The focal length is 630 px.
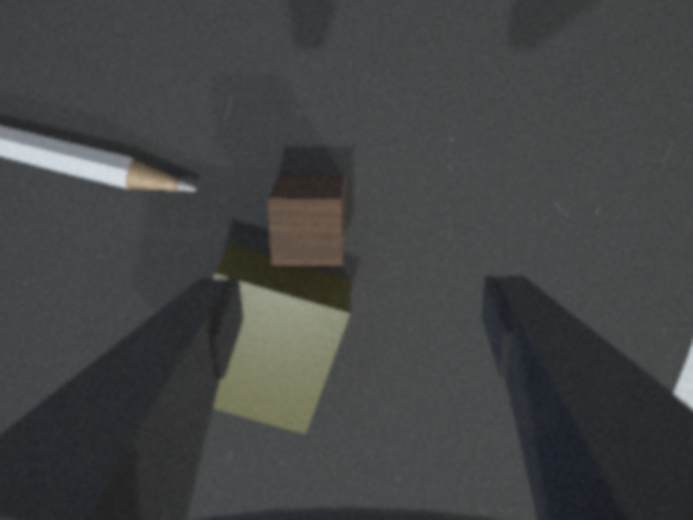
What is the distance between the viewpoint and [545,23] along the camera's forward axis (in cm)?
18.1

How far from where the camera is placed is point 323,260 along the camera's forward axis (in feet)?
0.639

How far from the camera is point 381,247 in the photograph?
0.710ft

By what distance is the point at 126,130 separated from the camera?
20.1cm

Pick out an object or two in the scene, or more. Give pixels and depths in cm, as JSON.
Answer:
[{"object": "pencil", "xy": [27, 146], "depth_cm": 19.4}, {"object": "block", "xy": [307, 220], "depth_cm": 18.9}]

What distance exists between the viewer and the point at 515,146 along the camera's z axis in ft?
0.654
